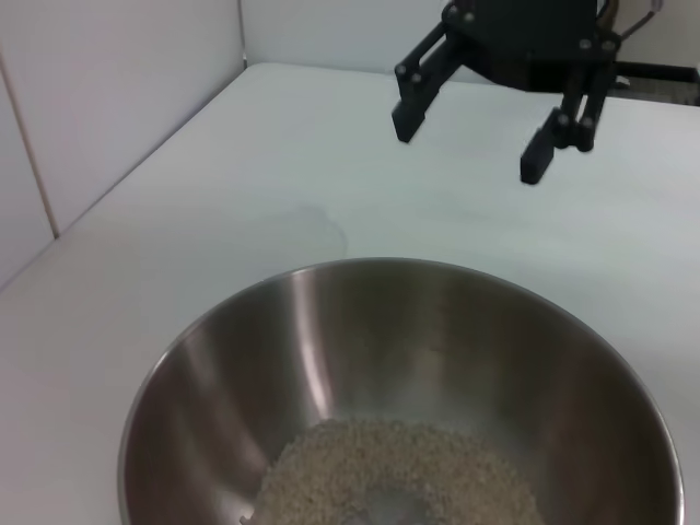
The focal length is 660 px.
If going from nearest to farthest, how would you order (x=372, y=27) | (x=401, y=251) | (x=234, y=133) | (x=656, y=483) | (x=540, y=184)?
(x=656, y=483)
(x=401, y=251)
(x=540, y=184)
(x=234, y=133)
(x=372, y=27)

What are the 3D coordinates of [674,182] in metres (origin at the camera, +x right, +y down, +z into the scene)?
(0.289, -0.073, 0.586)

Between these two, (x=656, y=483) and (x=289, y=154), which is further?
(x=289, y=154)

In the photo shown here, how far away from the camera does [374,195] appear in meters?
0.579

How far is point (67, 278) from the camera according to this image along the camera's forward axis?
494 mm

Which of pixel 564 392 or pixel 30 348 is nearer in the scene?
pixel 564 392

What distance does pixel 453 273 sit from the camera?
0.356 meters

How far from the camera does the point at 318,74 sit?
2.587 ft

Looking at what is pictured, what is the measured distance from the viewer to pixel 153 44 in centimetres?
61.8

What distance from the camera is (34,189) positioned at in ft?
1.632

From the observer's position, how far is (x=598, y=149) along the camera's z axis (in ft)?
2.084

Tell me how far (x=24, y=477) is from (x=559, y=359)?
287 mm

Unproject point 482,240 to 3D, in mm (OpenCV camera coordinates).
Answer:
(110, -20, 525)

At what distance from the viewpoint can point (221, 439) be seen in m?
0.332

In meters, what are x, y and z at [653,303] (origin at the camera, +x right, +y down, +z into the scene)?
(0.213, 0.026, 0.462)

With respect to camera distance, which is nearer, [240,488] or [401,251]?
[240,488]

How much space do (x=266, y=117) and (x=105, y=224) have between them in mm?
229

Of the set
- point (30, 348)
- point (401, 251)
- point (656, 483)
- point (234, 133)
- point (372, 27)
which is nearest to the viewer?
point (656, 483)

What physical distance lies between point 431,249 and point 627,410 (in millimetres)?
244

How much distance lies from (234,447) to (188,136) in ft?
1.353

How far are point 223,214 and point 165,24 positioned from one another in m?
0.209

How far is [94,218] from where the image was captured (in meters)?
0.556

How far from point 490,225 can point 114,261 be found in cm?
29.6
